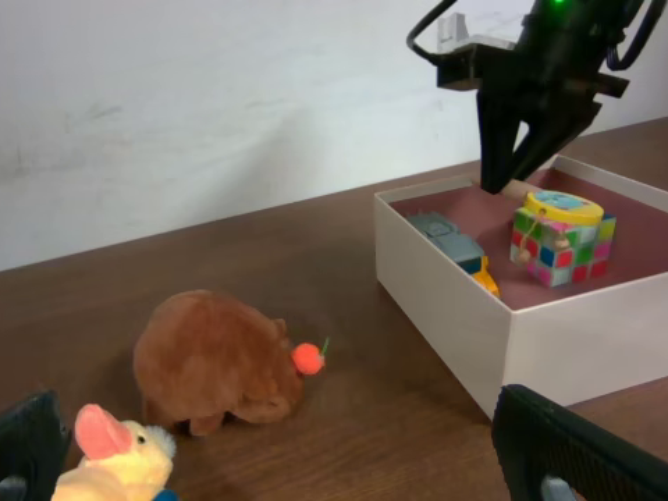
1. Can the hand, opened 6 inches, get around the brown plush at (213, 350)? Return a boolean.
true
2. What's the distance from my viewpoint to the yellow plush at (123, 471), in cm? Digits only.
24.1
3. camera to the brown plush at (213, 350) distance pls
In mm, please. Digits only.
284
